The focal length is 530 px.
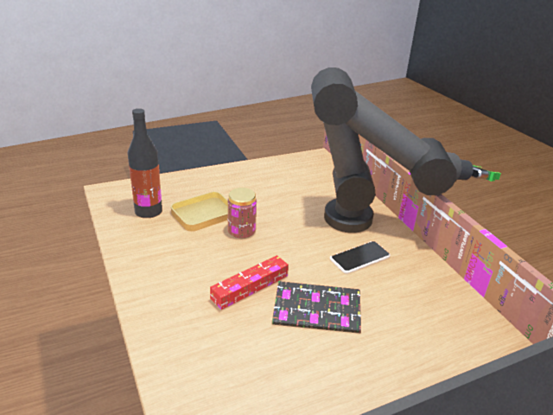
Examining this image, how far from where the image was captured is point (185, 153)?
261.4cm

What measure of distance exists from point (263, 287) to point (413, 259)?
41.4cm

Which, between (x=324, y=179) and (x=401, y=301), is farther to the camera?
(x=324, y=179)

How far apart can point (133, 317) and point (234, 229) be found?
35.9 centimetres

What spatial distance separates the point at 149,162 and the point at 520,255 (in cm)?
206.8

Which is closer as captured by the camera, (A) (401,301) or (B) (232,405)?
(B) (232,405)

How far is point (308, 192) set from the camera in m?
1.634

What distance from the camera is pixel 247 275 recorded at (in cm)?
123.9

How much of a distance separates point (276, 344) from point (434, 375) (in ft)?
1.081

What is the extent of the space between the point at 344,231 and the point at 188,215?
43.6cm

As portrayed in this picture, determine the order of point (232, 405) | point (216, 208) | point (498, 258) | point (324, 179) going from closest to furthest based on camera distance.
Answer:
point (232, 405), point (498, 258), point (216, 208), point (324, 179)

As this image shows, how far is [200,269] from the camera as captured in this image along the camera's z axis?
1309 millimetres

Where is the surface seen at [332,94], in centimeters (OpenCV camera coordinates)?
(13.2, -26.8, 125.0)

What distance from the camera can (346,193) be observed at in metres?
1.401

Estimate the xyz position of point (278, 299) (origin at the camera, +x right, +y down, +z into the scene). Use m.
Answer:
(0.005, 0.212, 1.217)

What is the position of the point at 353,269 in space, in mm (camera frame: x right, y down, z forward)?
(195, 156, 1321)

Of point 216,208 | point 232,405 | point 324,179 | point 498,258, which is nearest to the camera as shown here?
point 232,405

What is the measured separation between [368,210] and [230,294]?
0.515m

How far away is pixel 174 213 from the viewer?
1482mm

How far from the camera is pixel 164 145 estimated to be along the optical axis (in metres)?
2.672

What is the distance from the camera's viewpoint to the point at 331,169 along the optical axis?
1.766m

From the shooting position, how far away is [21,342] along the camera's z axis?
2.073 m

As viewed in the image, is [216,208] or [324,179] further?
[324,179]
